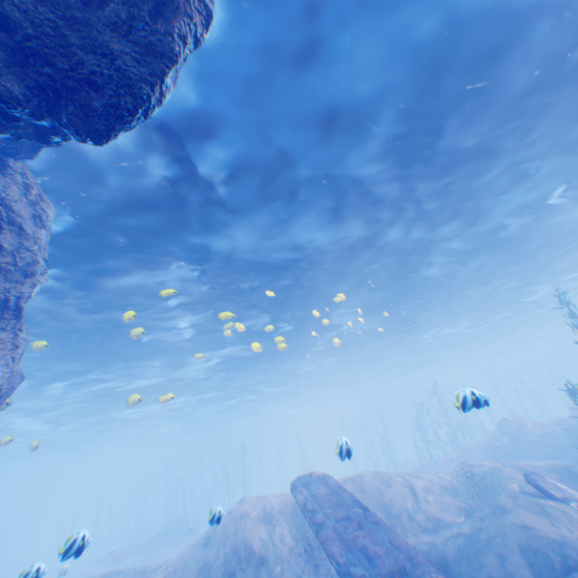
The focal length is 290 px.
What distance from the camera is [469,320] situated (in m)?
30.0

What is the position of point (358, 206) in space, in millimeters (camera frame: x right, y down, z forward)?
(2859, -3420, 11961)

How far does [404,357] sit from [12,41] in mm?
41640

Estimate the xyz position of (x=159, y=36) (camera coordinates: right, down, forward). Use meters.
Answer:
(-1.82, -3.54, 4.06)

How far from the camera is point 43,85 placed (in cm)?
396

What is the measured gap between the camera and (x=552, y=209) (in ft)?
50.1

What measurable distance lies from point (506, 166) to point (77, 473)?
10521 cm

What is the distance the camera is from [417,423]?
28.9 m

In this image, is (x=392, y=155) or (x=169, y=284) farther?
(x=169, y=284)

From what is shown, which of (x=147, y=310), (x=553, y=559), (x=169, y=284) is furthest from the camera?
(x=147, y=310)

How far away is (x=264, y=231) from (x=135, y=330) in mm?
6953

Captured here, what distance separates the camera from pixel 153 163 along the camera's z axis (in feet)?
28.0

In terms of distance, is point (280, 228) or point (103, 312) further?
point (103, 312)

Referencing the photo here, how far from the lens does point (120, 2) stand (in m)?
3.71

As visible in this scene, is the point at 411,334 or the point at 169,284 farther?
the point at 411,334

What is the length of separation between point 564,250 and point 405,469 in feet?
93.0

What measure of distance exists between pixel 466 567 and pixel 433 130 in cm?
1266

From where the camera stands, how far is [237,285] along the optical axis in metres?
15.2

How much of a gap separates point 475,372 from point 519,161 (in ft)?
243

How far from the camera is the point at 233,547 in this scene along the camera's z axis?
34.1 ft

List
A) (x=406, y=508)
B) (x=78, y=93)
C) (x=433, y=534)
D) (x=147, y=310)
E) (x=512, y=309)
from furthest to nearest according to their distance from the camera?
(x=512, y=309) > (x=147, y=310) > (x=406, y=508) > (x=433, y=534) > (x=78, y=93)

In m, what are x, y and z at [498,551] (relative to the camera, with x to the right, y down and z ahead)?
(5.30, 6.65, 7.32)

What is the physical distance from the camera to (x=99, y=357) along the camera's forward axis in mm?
18969
